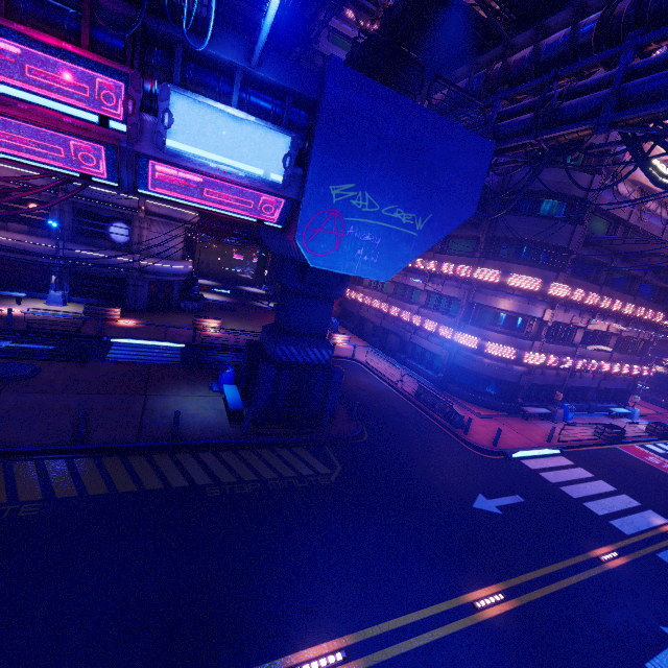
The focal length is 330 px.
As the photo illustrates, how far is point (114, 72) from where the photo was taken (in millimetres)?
7977

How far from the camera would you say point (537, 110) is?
13.2 meters

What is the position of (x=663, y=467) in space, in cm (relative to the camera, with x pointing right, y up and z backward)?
(2075, -839, -2105)

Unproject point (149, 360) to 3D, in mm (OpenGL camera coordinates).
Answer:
(-10755, -1554, -19500)

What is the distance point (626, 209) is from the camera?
2280 cm

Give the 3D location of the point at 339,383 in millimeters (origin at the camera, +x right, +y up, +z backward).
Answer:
(279, -2410, -16234)

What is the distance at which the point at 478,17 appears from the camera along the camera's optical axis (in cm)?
1437

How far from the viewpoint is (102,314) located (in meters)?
24.3

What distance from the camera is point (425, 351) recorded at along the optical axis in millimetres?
28609

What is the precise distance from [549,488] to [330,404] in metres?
10.9

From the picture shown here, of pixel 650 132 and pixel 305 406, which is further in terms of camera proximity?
pixel 305 406

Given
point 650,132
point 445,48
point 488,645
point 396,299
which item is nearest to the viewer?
point 488,645

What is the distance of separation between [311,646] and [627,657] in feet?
26.7

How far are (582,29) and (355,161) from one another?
9861mm

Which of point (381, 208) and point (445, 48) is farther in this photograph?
point (445, 48)

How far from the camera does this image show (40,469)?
33.1 ft

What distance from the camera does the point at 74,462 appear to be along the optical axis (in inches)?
419

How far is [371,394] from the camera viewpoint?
22.1m

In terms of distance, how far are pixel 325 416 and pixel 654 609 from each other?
1220 centimetres

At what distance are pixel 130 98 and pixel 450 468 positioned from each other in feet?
56.9

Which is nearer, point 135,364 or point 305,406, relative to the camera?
point 305,406

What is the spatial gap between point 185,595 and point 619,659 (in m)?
10.7

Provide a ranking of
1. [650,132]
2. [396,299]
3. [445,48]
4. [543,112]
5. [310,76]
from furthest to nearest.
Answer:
[396,299]
[445,48]
[543,112]
[650,132]
[310,76]
